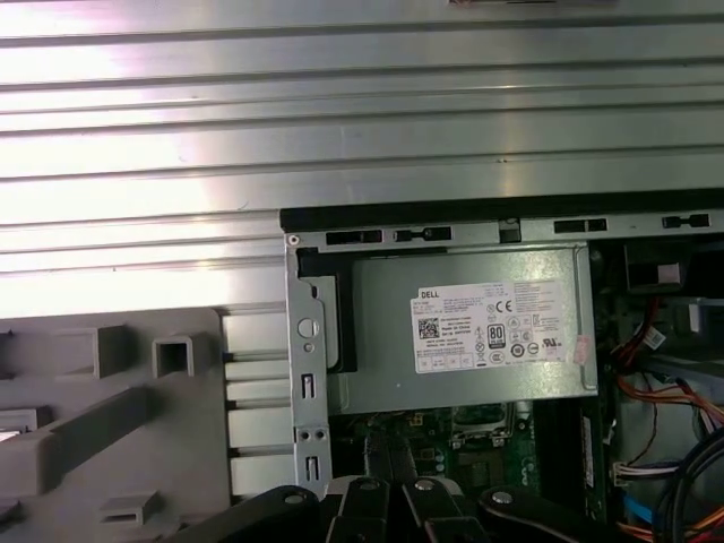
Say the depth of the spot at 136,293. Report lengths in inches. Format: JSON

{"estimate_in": 14.8}

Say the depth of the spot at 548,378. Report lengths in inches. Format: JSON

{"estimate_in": 8.9}

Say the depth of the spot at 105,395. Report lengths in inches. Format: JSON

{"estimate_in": 14.4}

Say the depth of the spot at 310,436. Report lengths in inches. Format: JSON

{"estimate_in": 8.1}

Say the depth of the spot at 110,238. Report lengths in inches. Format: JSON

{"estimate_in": 14.9}

